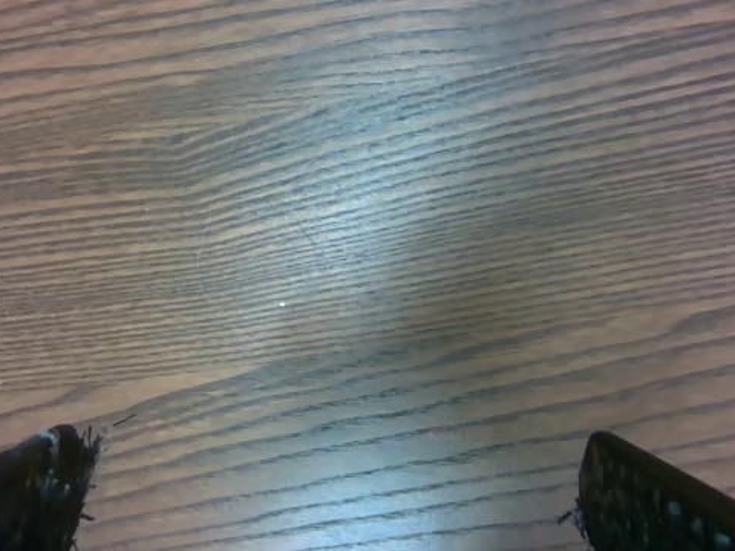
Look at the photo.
point column 454, row 392 range from camera - 18.5 centimetres
distance from camera to point column 392, row 279 - 18.3 centimetres
sensor-to-point column 43, row 268 distance - 19.3 centimetres
point column 574, row 361 depth - 18.1 centimetres
range point column 43, row 268 to point column 166, row 112 - 8.1 centimetres
measured depth of point column 166, row 112 - 18.3 centimetres
point column 480, row 138 depth from viewpoint - 17.6 centimetres
